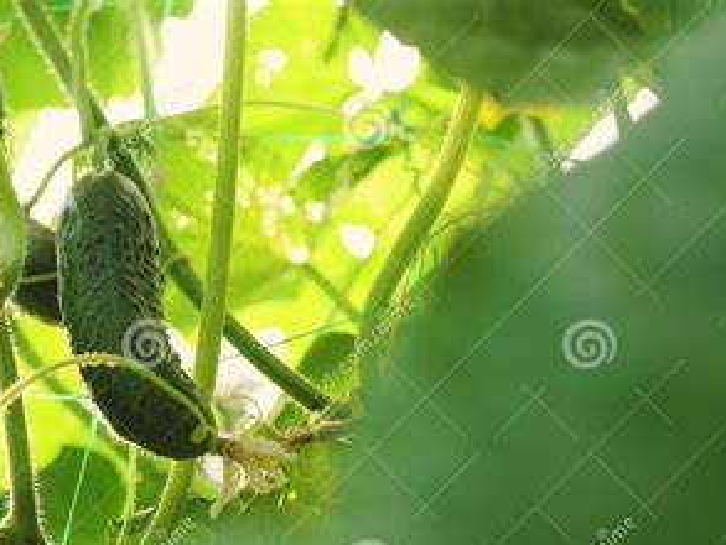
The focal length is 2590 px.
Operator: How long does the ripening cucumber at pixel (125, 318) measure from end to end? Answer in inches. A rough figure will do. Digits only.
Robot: 4
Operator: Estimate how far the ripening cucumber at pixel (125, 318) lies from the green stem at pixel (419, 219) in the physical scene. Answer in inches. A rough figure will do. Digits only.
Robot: 5
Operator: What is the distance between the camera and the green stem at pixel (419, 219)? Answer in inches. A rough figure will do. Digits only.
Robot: 36
